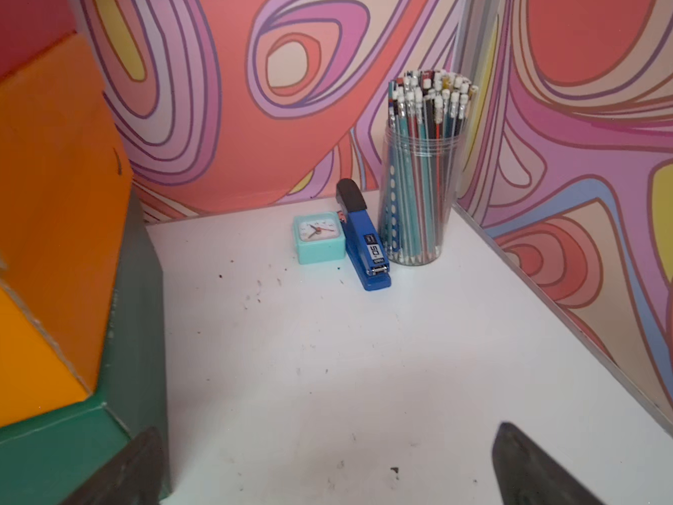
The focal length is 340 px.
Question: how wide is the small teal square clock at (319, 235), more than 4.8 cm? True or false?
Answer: True

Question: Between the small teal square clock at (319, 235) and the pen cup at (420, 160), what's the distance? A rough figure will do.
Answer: Approx. 15 cm

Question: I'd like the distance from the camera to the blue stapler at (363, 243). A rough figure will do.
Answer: Approx. 41 cm

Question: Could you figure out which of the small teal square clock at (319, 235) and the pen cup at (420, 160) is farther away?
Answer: The small teal square clock

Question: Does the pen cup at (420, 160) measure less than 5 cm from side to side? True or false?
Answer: False

